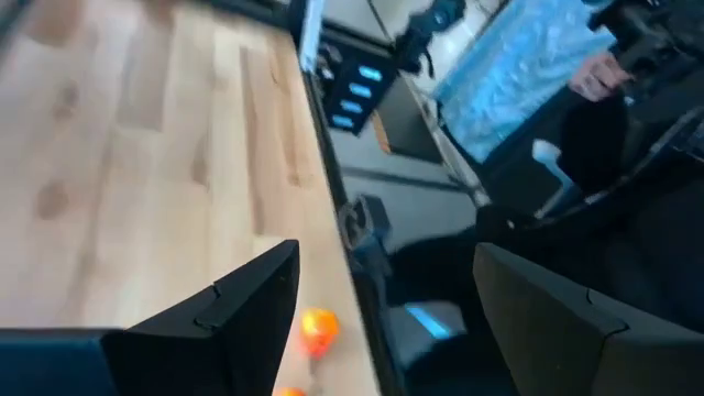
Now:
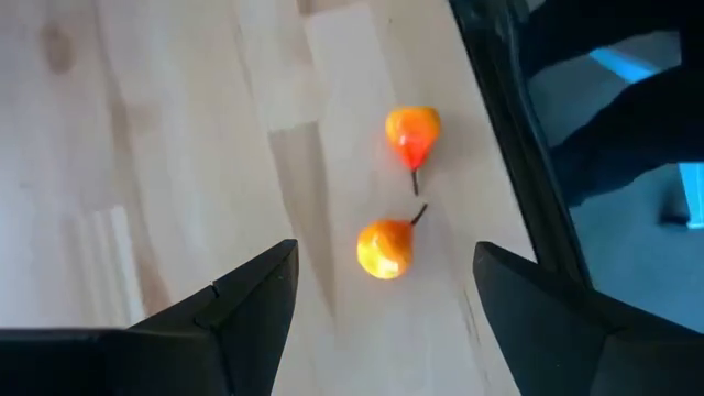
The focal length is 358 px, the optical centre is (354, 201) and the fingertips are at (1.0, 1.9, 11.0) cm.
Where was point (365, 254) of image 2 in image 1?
out of view
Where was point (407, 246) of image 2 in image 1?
out of view
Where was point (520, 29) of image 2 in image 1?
[386, 279]
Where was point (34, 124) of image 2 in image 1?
out of view
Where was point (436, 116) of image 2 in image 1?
[336, 319]
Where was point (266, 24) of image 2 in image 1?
[229, 232]
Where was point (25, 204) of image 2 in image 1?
out of view
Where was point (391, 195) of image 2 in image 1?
[295, 372]
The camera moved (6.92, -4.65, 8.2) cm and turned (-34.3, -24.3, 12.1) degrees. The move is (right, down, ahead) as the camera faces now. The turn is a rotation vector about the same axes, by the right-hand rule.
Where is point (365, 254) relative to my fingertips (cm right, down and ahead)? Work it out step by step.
Match in image 1: out of view, so can't triangulate
Depth ≈ 18.3 cm
Right of the camera = (x - centre x) × depth / focal length = (365 - 354) × 18.3 / 358 = 0.6 cm
Down from the camera = (y - centre y) × depth / focal length = (254 - 201) × 18.3 / 358 = 2.7 cm
From the fingertips = (right, down, depth) - fingertips = (0.6, 2.7, 18.3) - (1.0, 1.9, 11.0) = (-0.4, 0.8, 7.3) cm
Would closing now pinch that exact spot? no
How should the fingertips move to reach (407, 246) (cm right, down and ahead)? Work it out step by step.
Match in image 1: out of view, so can't triangulate
Depth ≈ 18.6 cm
Right of the camera = (x - centre x) × depth / focal length = (407 - 354) × 18.6 / 358 = 2.8 cm
Down from the camera = (y - centre y) × depth / focal length = (246 - 201) × 18.6 / 358 = 2.3 cm
From the fingertips = (right, down, depth) - fingertips = (2.8, 2.3, 18.6) - (1.0, 1.9, 11.0) = (1.8, 0.4, 7.6) cm
Would closing now pinch that exact spot? no
